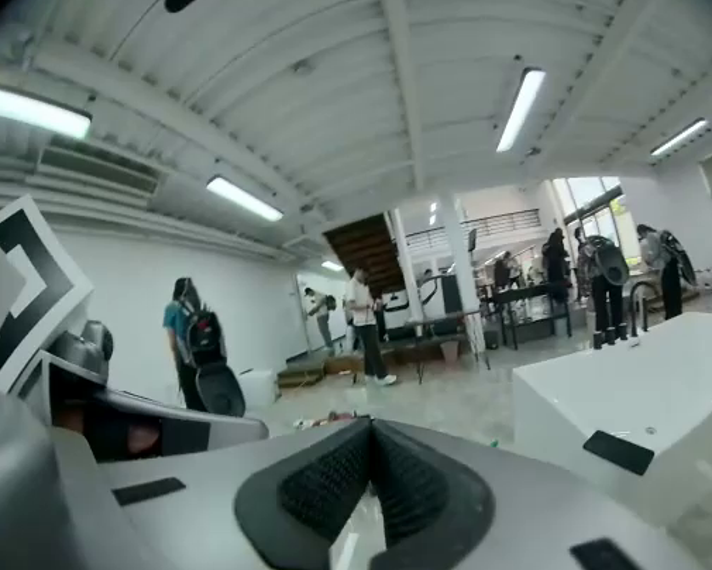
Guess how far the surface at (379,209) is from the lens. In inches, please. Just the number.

145.9

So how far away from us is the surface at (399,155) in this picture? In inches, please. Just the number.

108.8

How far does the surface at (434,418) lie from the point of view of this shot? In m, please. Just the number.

1.552

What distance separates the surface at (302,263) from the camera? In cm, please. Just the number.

573.9

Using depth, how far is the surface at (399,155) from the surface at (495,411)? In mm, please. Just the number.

3210

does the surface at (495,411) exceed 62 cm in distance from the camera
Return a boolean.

True

